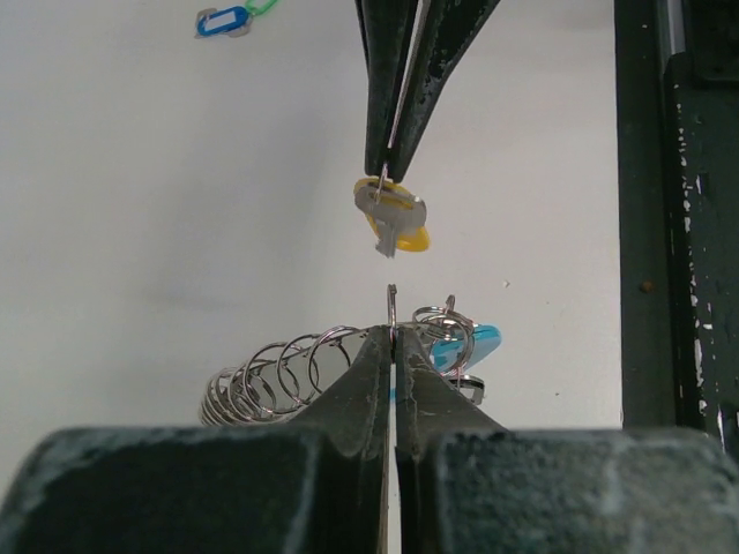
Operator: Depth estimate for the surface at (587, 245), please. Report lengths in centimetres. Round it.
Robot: ~32 cm
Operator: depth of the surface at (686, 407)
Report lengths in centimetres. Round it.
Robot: ~27 cm
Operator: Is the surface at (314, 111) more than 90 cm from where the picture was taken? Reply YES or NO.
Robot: NO
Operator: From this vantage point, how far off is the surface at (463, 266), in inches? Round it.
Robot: ~13 in
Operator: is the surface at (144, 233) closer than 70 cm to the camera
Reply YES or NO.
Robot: YES
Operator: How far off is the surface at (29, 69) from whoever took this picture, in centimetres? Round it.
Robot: ~49 cm
